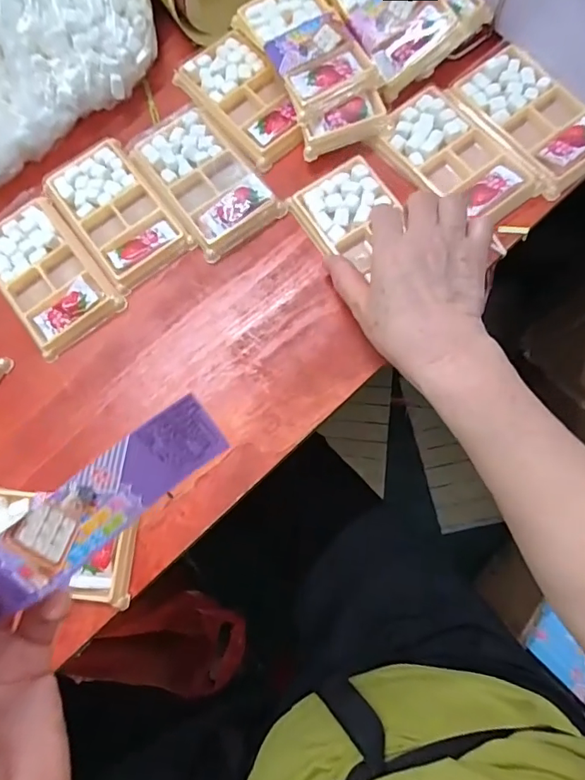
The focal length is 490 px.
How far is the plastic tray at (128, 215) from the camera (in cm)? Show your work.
Opposite edges: (75, 158), (160, 269)
Actual size ≈ 11.9 cm
Apparent size = √((160 - 75)² + (269 - 158)²) = 140 px
Distance from the camera = focal length · actual size / apparent size = 490 · 11.9 / 140 = 41.6 cm
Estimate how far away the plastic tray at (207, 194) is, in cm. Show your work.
Opposite edges: (161, 122), (249, 237)
Actual size ≈ 12.4 cm
Apparent size = √((249 - 161)² + (237 - 122)²) = 145 px
Distance from the camera = focal length · actual size / apparent size = 490 · 12.4 / 145 = 41.9 cm
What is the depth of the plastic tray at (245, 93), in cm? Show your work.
Opposite edges: (200, 51), (293, 148)
Actual size ≈ 12.0 cm
Apparent size = √((293 - 200)² + (148 - 51)²) = 134 px
Distance from the camera = focal length · actual size / apparent size = 490 · 12.0 / 134 = 43.9 cm
